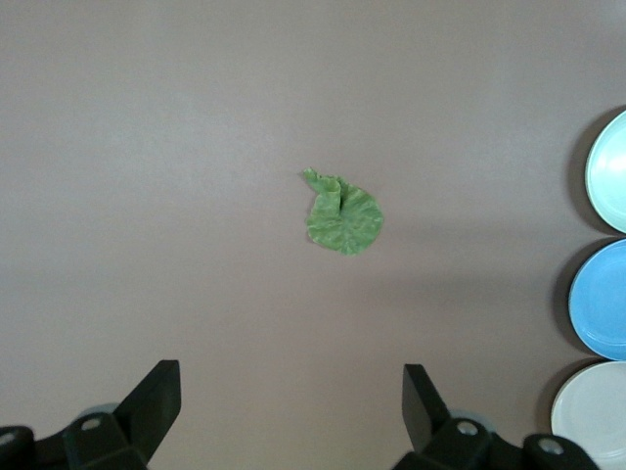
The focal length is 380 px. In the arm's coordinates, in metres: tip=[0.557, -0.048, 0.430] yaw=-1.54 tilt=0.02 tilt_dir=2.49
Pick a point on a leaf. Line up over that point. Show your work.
Leaf: pixel (344, 222)
Going straight down, the gripper lands at: (314, 249)
Error right in the picture ≈ 0.048 m
Error up in the picture ≈ 0.041 m
Picture right, in the arm's axes = (cos(yaw), sin(yaw)) = (cos(-1.54), sin(-1.54)) = (0.031, -1.000)
Picture up, in the arm's axes = (-sin(yaw), cos(yaw)) = (1.000, 0.031)
Move = error right · picture right + error up · picture up = 0.048 · (0.031, -1.000) + 0.041 · (1.000, 0.031) = (0.042, -0.047) m
Target = tip + move = (0.557, -0.048) + (0.042, -0.047) = (0.599, -0.095) m
Length of the move = √(0.042² + (-0.047)²) = 0.063 m
Lined up to begin with (within 0.02 m)? 0.063 ≥ 0.02, so no
